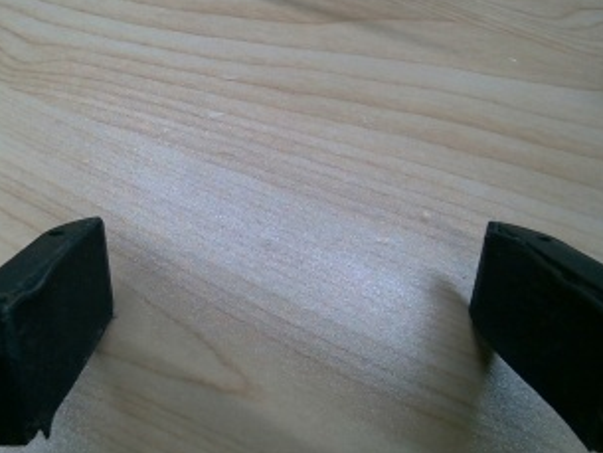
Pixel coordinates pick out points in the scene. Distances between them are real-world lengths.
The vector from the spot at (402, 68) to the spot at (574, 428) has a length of 10.6 centimetres.
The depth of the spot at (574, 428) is 6.8 centimetres.
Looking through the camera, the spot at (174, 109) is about 12.3 centimetres away.
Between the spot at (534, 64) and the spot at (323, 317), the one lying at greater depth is the spot at (534, 64).
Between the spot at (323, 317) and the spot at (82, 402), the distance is 5.6 centimetres.
